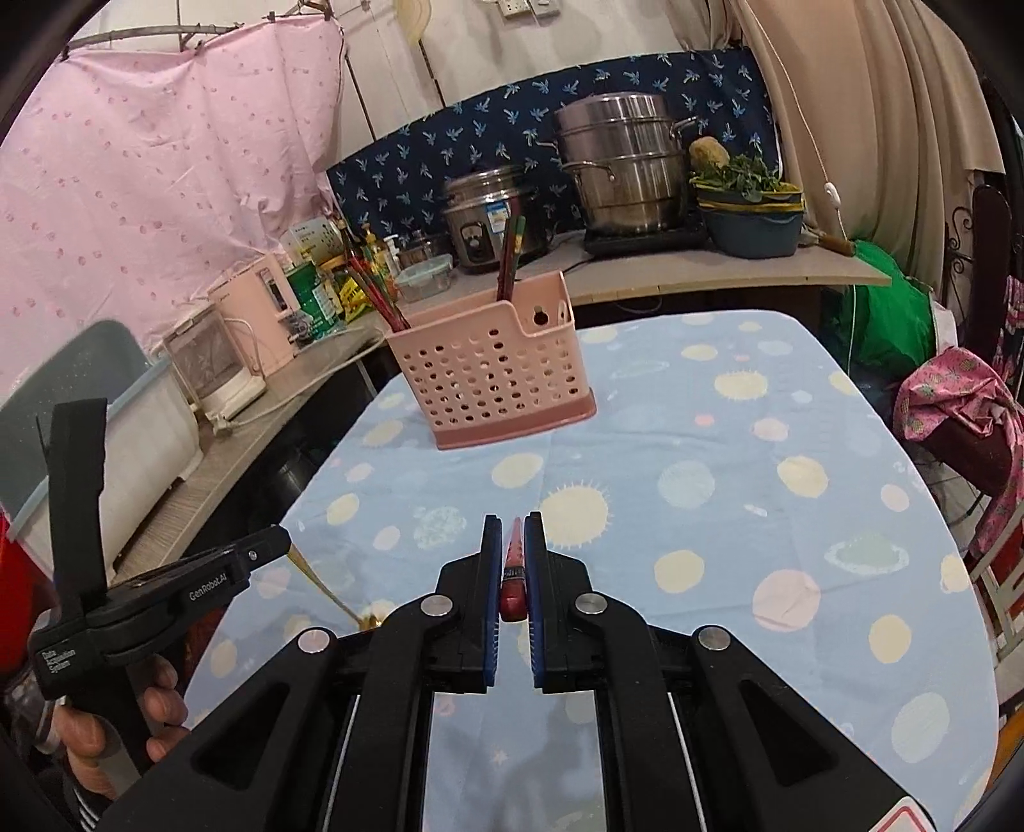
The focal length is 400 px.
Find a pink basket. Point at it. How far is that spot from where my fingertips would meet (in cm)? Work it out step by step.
Where the fingertips would meet: at (518, 539), depth ≈ 12.9 cm
Pink basket: at (492, 371), depth ≈ 39.0 cm
Ahead = object depth - fingertip depth = 39.0 - 12.9 = 26.1 cm
Right of the fingertips ≈ -2.3 cm
Down from the fingertips ≈ -9.5 cm
Straight-line distance = √(ahead² + right² + down²) = √(26.1² + (-2.3)² + (-9.5)²) = 27.9 cm
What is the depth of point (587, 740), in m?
0.17
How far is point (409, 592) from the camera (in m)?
0.30
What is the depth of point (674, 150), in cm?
63.7
